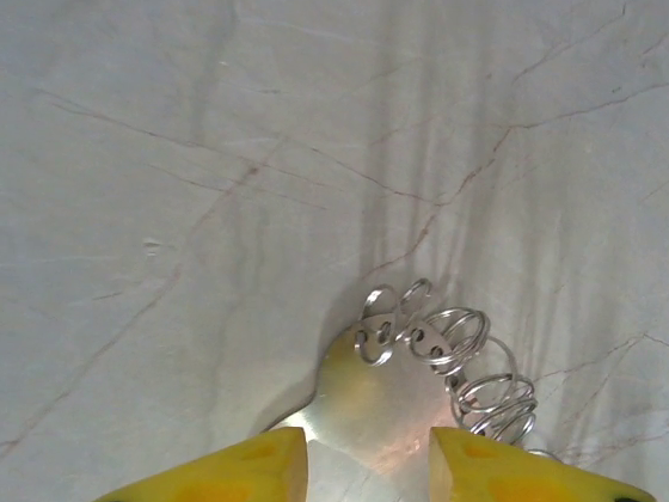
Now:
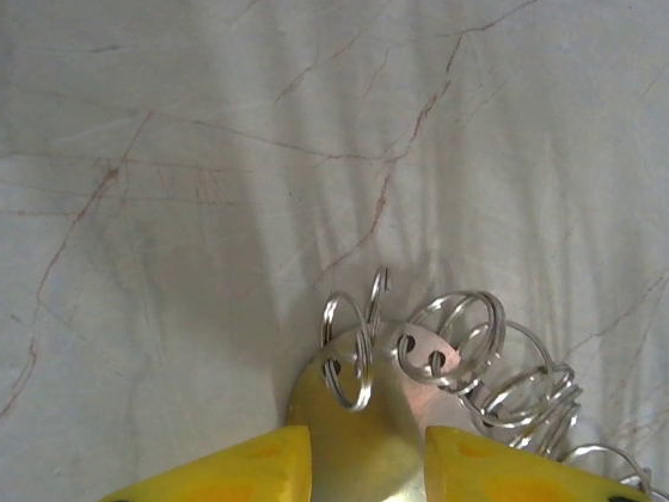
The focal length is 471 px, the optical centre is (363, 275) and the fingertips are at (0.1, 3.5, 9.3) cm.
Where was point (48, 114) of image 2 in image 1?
[225, 125]
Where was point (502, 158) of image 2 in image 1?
[520, 221]
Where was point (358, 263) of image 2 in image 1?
[397, 270]
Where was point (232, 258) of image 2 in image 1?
[314, 245]
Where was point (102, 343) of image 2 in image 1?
[218, 278]
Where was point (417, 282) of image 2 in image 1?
[436, 294]
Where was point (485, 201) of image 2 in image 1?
[500, 249]
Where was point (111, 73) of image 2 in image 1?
[270, 107]
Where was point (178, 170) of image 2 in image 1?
[295, 178]
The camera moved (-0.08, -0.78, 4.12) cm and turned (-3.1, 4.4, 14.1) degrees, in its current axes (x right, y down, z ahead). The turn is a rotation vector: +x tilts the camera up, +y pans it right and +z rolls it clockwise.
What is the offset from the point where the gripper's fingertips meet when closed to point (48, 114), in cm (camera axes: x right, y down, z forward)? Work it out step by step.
In image 1: (225, 125)
Lens distortion: small
Without the rotation = (225, 125) rotated by (3.1, -4.4, -14.1) degrees = (145, 137)
Shift in x = 145 − 48 = 97 px
Pixels from centre = 145 − 363 = -218 px
Depth = (focal length × move right − pixels from centre × move ahead) / shift = (471 × (-0.08) − (-218) × 4.12) / 97 = (-37.68 − (-898.16)) / 97 = 860.48 / 97 = 8.9 cm
Right of the camera = (x − centre x) × depth / focal length = (48 − 363) × 8.9 / 471 = -6.0 cm
Down from the camera = (y − centre y) × depth / focal length = (114 − 275) × 8.9 / 471 = -3.0 cm
Offset = (right, down, depth) − fingertips = (-6.0, -3.0, 8.9) − (0.1, 3.5, 9.3) = (-6.1, -6.5, -0.4) cm
Between the fingers? no
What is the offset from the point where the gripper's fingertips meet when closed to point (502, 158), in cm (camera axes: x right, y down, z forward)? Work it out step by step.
In image 1: (520, 221)
Lens distortion: small
Without the rotation = (520, 221) rotated by (3.1, -4.4, -14.1) degrees = (462, 165)
Shift in x = 462 − 502 = -40 px
Pixels from centre = 462 − 363 = 99 px
Depth = (focal length × move right − pixels from centre × move ahead) / shift = (471 × (-0.08) − 99 × 4.12) / (-40) = (-37.68 − 407.88) / (-40) = -445.56 / (-40) = 11.1 cm
Right of the camera = (x − centre x) × depth / focal length = (502 − 363) × 11.1 / 471 = 3.3 cm
Down from the camera = (y − centre y) × depth / focal length = (158 − 275) × 11.1 / 471 = -2.8 cm
Offset = (right, down, depth) − fingertips = (3.3, -2.8, 11.1) − (0.1, 3.5, 9.3) = (3.2, -6.3, 1.8) cm
Between the fingers? no
